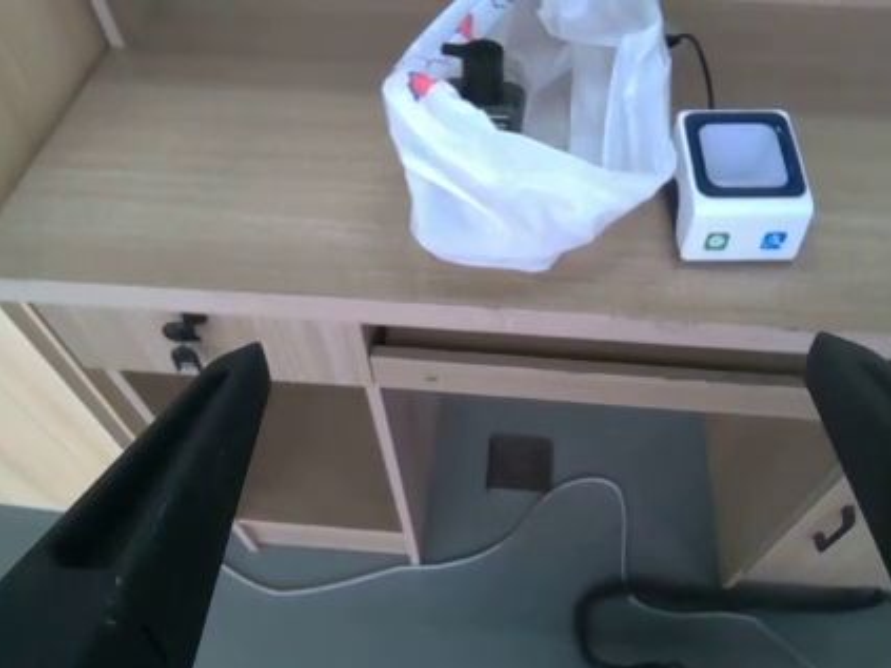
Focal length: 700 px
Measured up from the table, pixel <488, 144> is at 4.2 inches.
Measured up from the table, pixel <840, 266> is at 0.0 inches.
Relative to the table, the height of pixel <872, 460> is 12.6 inches.
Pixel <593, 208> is 2.2 inches above the table.
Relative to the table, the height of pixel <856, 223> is 0.0 inches.
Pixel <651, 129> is 2.7 inches above the table.
